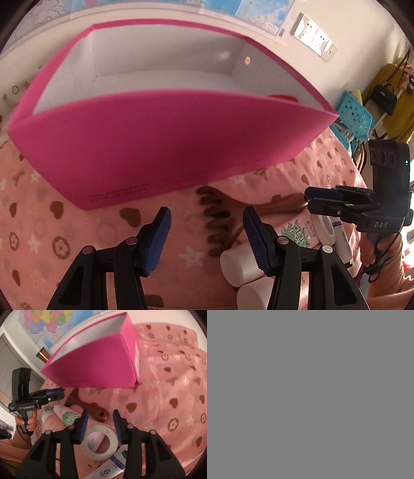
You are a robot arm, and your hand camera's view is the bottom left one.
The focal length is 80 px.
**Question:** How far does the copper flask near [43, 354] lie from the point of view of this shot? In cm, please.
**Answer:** about 39.6 centimeters

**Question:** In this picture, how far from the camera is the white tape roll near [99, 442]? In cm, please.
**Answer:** about 10.9 centimeters

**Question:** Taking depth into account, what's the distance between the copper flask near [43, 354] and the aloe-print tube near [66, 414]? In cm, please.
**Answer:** about 49.5 centimeters

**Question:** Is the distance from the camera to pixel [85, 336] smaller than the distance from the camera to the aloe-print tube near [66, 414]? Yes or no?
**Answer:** no

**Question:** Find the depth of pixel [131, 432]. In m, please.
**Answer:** about 0.067 meters

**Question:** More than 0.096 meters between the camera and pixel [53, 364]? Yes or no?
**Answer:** yes

